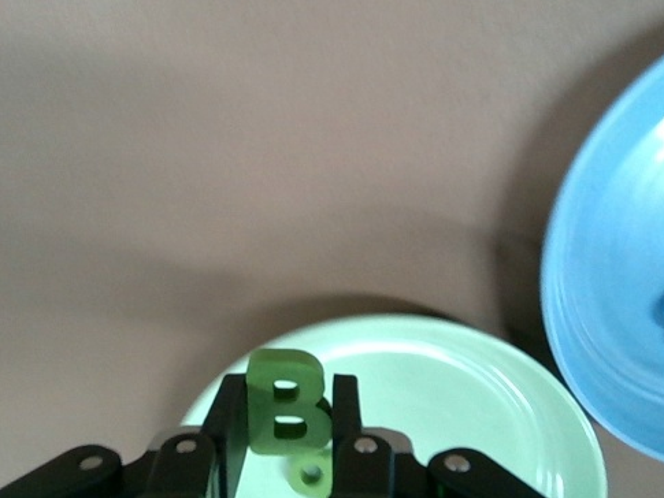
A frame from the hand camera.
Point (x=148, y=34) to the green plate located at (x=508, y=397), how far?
about 219 mm
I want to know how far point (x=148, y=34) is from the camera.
about 204 mm
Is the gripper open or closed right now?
It is closed around a green piece shaped like a B or an 8.
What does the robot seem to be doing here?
Moving a green character-shaped piece over a plate
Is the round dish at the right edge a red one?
No, the round dish at the right edge is blue.
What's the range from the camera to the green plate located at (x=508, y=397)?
about 244 mm
